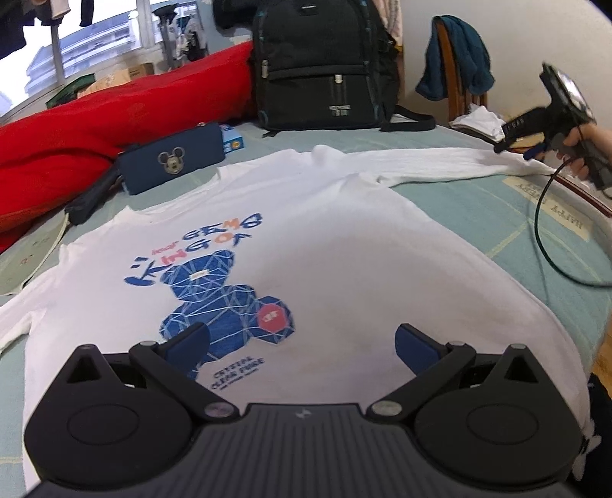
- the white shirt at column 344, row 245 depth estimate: 24.0 centimetres
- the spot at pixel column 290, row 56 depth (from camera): 52.1 centimetres
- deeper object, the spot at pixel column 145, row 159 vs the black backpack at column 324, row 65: the black backpack at column 324, row 65
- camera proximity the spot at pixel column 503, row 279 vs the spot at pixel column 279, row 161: the spot at pixel column 503, row 279
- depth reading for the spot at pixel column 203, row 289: 21.8 centimetres
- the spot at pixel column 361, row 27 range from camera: 46.0 centimetres
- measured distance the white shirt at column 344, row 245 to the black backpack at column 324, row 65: 49.5 centimetres
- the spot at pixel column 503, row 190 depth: 31.5 centimetres
